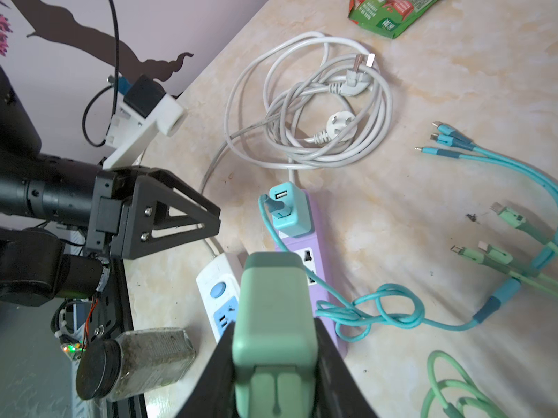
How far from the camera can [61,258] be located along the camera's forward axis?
13.23 inches

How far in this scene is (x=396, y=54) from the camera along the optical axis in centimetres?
30.3

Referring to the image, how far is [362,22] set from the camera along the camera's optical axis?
0.339 m

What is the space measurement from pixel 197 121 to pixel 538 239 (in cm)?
48.7

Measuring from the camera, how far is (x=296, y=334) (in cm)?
7.2

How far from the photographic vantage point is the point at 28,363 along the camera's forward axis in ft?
1.412

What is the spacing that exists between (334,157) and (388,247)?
0.107m

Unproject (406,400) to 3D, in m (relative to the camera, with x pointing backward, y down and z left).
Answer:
(-0.197, 0.143, -0.102)

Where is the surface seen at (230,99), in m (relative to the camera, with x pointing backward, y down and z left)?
(-0.395, -0.177, 0.084)

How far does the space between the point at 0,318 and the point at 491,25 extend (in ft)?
3.336

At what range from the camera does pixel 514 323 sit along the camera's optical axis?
0.184 meters

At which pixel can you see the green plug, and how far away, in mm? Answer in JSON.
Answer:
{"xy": [275, 307], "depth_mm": 78}

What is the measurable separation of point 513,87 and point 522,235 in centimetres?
14.1

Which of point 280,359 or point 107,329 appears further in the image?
point 107,329

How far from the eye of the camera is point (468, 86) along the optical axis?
25.2 cm

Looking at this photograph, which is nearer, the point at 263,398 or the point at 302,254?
the point at 263,398

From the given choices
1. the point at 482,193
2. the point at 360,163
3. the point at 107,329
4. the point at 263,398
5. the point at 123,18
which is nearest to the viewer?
the point at 263,398

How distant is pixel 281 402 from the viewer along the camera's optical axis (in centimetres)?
6.9
